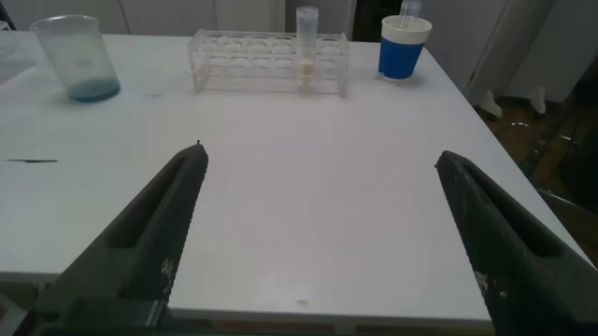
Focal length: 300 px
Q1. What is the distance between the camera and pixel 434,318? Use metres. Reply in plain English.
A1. From the lens, pixel 434,318 is about 0.232 metres away.

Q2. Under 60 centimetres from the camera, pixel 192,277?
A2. yes

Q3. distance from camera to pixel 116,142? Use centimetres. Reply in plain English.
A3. In this image, the depth of pixel 116,142 is roughly 38.3 centimetres.

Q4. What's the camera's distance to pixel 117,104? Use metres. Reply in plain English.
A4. Along the camera's viewing axis, pixel 117,104 is 0.451 metres out.

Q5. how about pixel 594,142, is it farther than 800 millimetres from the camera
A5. yes

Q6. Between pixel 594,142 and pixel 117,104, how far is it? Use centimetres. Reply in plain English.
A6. In the real scene, pixel 117,104 and pixel 594,142 are separated by 164.7 centimetres, point to point.

